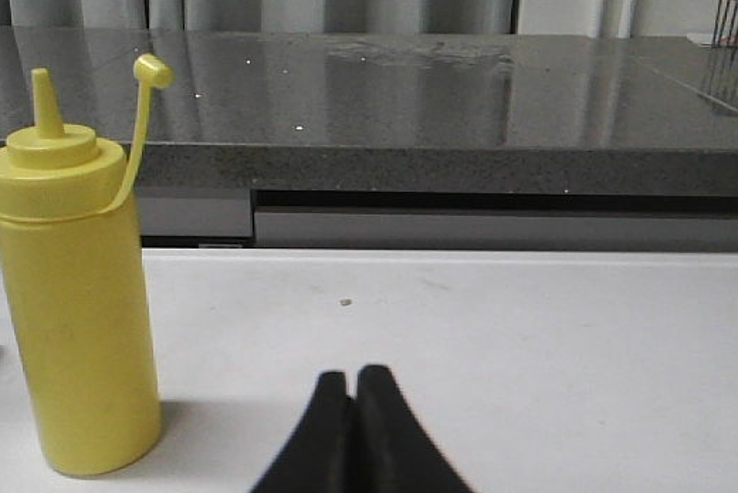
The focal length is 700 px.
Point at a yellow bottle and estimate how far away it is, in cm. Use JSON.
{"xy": [60, 183], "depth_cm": 29.8}
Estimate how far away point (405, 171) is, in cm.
57.9
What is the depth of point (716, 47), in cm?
105.6
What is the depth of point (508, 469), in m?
0.371
